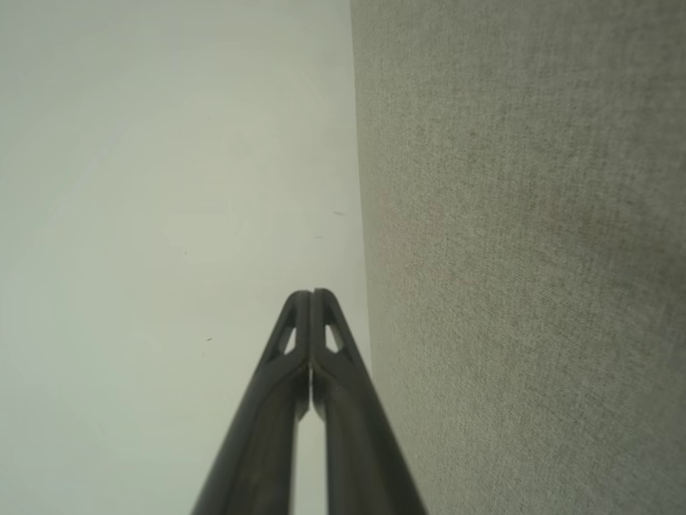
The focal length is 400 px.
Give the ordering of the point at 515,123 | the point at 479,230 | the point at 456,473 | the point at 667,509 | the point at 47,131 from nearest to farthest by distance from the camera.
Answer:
the point at 667,509, the point at 515,123, the point at 479,230, the point at 456,473, the point at 47,131

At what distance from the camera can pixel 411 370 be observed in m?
0.263

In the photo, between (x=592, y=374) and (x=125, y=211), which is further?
(x=125, y=211)

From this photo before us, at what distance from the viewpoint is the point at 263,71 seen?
1.596 feet

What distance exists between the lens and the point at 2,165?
46.3cm

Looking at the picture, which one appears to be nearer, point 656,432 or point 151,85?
point 656,432

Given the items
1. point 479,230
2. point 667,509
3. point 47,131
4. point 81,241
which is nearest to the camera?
point 667,509

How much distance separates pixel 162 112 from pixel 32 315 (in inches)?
13.78

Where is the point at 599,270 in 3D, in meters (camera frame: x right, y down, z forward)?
(0.070, 0.004, 0.112)

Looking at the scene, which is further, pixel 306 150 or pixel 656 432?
pixel 306 150

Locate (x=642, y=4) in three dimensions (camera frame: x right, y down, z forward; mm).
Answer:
(64, -54, 85)

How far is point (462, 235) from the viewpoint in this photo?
17.4 cm

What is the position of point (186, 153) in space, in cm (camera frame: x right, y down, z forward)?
(-20.3, -13.4, 51.0)

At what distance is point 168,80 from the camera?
467 mm

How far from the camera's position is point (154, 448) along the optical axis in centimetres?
65.3

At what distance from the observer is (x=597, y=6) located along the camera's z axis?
9.6 centimetres

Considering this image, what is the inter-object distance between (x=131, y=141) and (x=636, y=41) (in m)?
0.527

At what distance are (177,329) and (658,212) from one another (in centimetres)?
63.7

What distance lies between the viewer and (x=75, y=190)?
1.638ft

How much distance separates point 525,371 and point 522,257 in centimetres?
4.3

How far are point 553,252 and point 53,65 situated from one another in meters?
0.540

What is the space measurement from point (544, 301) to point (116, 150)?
52.0cm

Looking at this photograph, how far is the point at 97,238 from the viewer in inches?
20.98
